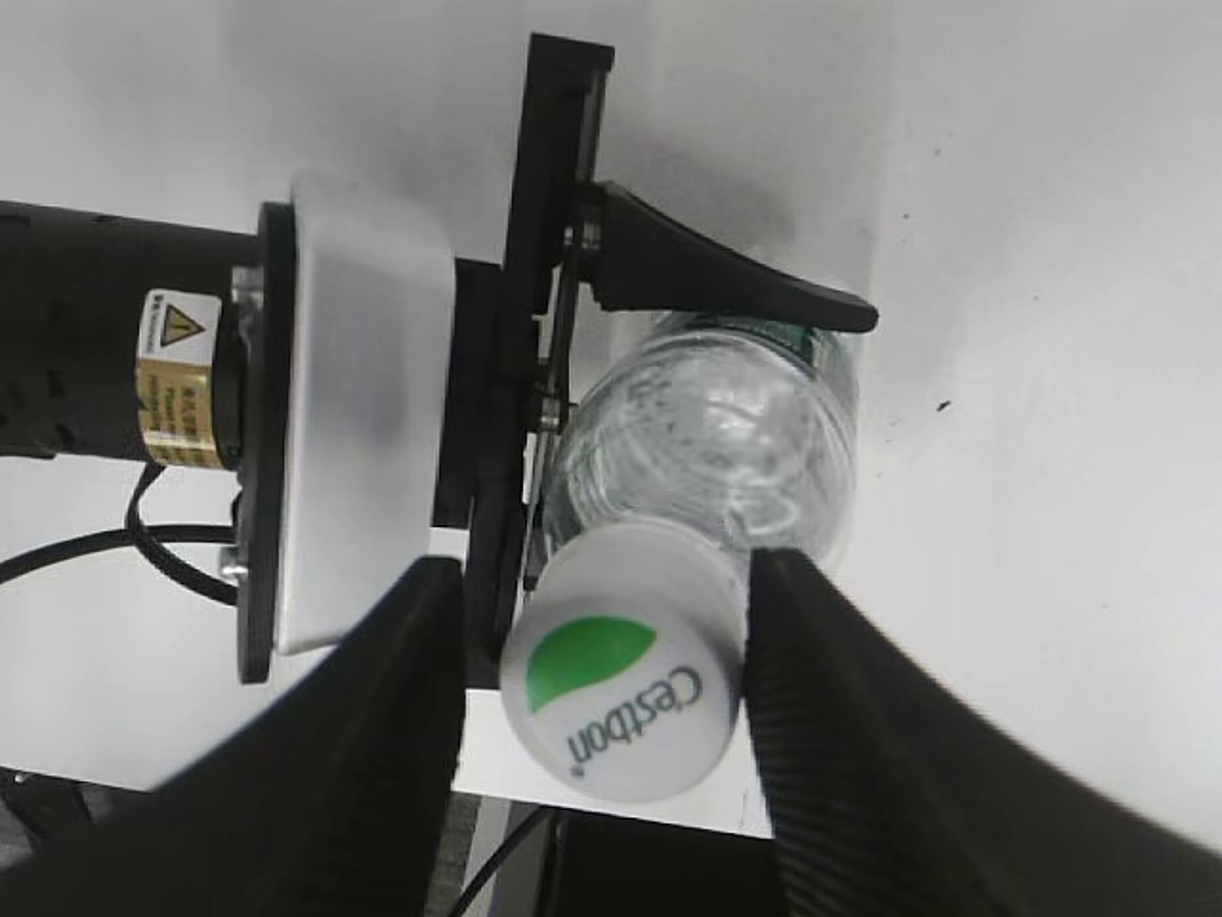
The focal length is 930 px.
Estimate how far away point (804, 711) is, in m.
0.091
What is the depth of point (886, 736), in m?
0.077
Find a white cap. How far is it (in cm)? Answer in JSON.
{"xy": [621, 663], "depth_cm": 11.1}
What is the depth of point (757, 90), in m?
0.258
